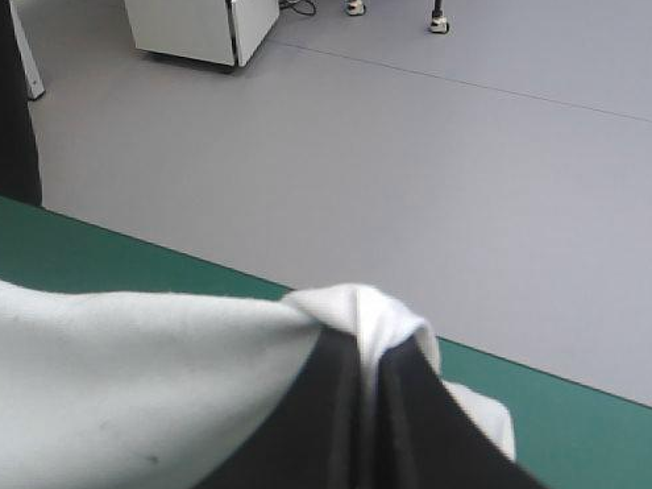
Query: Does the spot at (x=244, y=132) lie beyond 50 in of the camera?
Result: yes
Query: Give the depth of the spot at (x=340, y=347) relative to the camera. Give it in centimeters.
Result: 10.7
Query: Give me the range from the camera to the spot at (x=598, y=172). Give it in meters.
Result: 1.802
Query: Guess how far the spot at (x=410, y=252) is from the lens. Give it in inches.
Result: 63.5
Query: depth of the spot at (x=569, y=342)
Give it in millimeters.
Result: 1422
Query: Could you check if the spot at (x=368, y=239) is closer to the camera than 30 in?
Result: no
